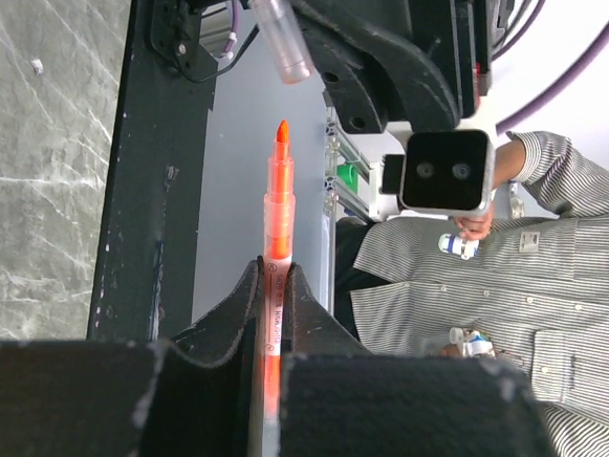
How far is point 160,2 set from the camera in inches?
15.86

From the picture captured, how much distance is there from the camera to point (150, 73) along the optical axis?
396mm

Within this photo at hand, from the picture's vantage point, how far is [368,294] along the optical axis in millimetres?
1123

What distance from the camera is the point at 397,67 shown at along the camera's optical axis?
149mm

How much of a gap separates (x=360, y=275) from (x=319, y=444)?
113.8 centimetres

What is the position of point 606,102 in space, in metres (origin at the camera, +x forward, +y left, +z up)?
(1.368, -1.006, 0.421)

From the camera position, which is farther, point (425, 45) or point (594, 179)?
point (594, 179)

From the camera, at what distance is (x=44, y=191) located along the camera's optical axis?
29.7 centimetres

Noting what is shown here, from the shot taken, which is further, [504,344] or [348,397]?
[504,344]

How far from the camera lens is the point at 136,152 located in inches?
14.87

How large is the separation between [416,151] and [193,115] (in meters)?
0.314

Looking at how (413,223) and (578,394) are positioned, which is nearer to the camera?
(578,394)

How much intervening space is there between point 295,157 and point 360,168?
358 millimetres

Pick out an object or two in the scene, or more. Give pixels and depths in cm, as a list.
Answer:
- orange pen (278, 211): 12.8 cm

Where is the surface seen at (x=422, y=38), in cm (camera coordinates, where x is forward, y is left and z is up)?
(15.6, -4.5, 7.3)

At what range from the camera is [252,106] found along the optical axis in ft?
1.889

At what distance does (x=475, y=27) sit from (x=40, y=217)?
0.301 metres

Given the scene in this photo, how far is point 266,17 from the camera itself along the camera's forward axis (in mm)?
103
